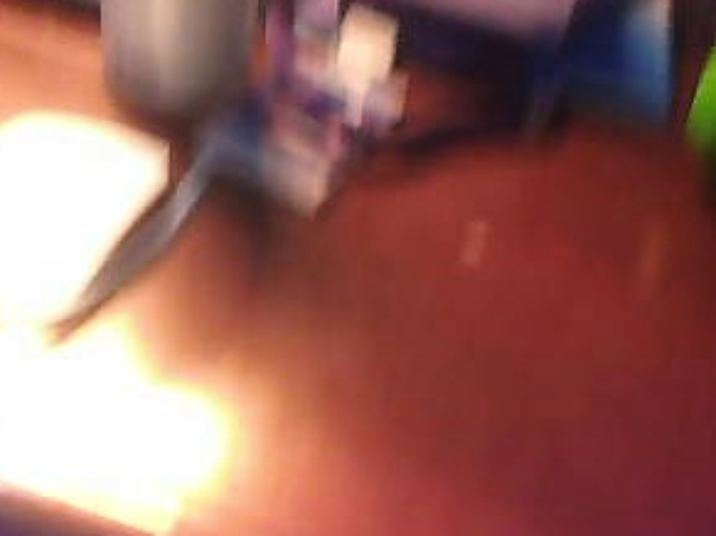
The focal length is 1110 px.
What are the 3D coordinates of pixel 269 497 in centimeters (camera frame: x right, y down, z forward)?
(-2.6, 6.8, 32.5)

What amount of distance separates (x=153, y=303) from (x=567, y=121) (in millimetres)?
237

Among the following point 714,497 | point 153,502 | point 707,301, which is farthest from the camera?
point 707,301

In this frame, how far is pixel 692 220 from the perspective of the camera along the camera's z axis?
1.576 feet

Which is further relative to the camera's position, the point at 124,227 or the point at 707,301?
the point at 707,301

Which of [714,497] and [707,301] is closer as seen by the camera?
[714,497]

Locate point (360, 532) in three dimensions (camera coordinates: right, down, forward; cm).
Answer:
(0.1, 7.7, 32.0)

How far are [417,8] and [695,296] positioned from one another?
212mm

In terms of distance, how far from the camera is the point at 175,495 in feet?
1.05

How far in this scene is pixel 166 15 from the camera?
46.6 cm

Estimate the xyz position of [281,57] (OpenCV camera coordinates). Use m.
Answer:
(-0.034, -0.093, 0.513)

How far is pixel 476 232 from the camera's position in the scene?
0.45 m

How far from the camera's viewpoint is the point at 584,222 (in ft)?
1.53

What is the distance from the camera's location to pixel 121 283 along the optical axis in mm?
389

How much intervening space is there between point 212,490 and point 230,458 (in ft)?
0.05

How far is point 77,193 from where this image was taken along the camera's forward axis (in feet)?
1.35

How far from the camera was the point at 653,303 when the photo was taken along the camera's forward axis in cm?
42.8

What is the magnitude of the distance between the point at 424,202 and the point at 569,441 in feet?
0.45

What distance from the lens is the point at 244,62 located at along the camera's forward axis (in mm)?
498

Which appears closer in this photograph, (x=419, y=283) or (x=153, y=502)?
(x=153, y=502)

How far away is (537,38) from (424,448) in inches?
10.97

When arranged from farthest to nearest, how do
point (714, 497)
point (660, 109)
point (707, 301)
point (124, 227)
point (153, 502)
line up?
point (660, 109) → point (707, 301) → point (124, 227) → point (714, 497) → point (153, 502)

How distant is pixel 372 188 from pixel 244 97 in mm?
75
